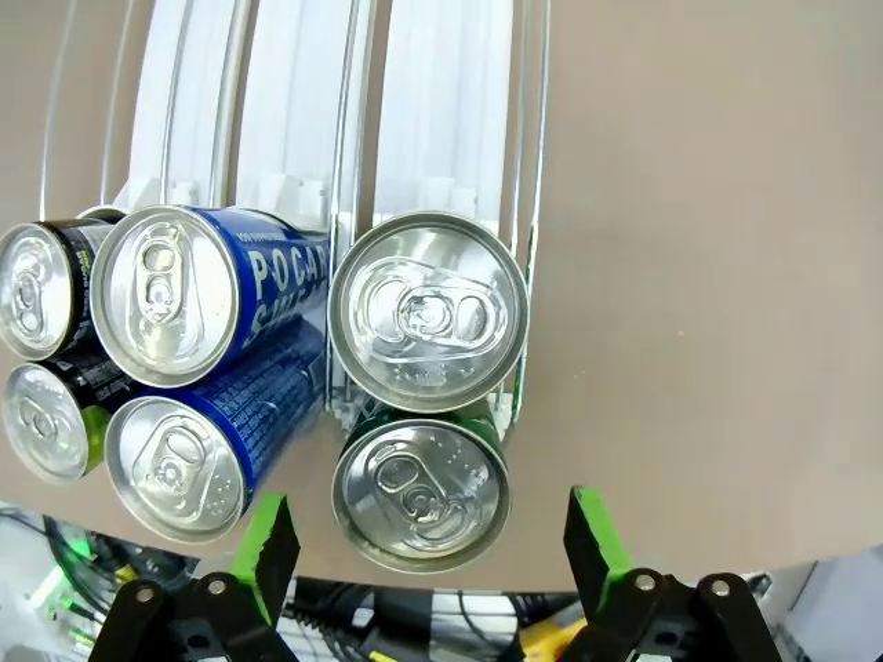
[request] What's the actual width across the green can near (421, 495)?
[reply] 50 mm.
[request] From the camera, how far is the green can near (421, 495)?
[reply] 135 mm.
